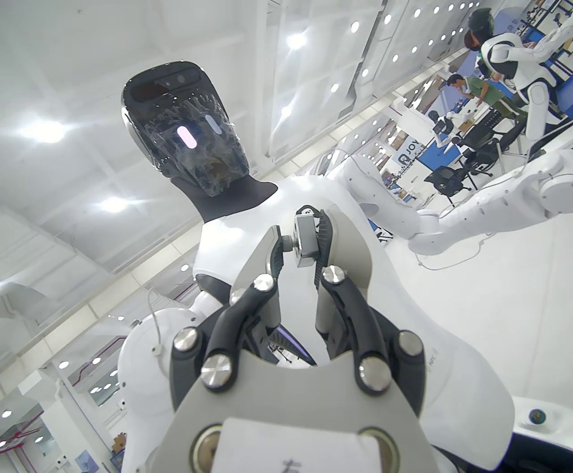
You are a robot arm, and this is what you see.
Input: What depth does the camera see the surface at x=163, y=148 at?
Output: 33 centimeters
Input: Is the surface at x=145, y=178 or the surface at x=383, y=62 the nearer one?
Output: the surface at x=145, y=178
Input: farther from camera: the surface at x=384, y=76 or the surface at x=258, y=161?
Output: the surface at x=384, y=76
